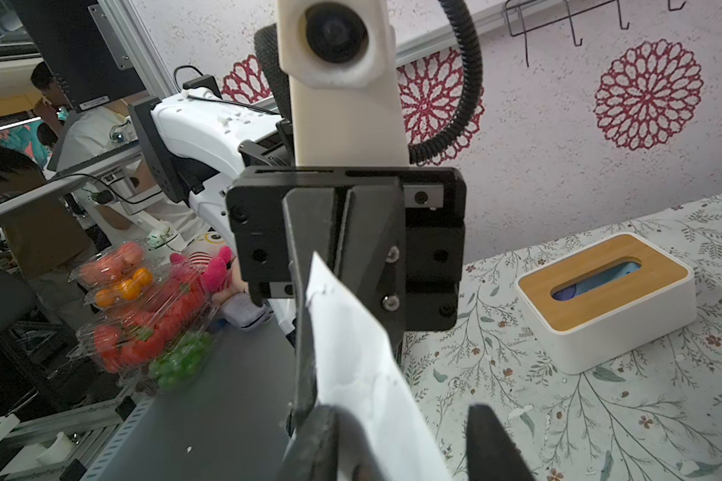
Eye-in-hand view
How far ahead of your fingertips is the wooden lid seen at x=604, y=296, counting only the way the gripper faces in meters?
0.311m
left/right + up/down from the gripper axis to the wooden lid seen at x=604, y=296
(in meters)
right: 0.236m, down: 0.209m
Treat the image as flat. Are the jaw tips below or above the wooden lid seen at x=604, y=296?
below
